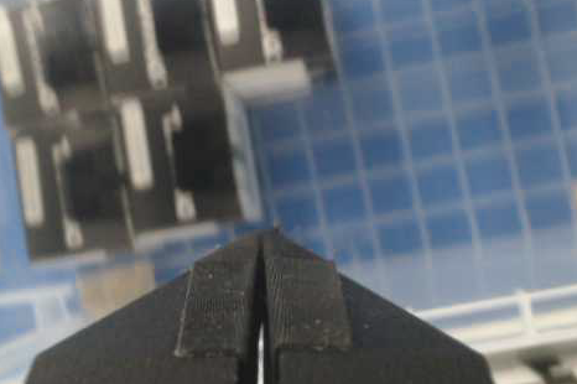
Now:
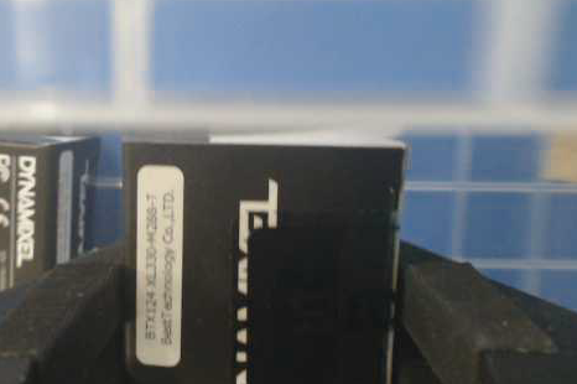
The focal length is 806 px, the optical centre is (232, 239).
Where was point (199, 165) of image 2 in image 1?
out of view
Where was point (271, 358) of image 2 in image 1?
out of view
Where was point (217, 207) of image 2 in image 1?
out of view
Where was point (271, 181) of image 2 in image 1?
out of view
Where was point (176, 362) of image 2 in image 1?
out of view
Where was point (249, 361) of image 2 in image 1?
out of view
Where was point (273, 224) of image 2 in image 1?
out of view
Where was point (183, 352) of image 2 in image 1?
out of view
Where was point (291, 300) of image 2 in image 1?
out of view
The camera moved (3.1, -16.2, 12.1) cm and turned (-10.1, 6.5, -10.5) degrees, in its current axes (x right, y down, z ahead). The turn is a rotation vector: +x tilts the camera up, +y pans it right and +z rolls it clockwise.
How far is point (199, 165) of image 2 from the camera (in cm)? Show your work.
Match in image 1: out of view, so can't triangulate
Estimated depth ≈ 13.1 cm
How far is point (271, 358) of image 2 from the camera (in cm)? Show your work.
Match in image 1: out of view, so can't triangulate
Estimated depth ≈ 13.7 cm
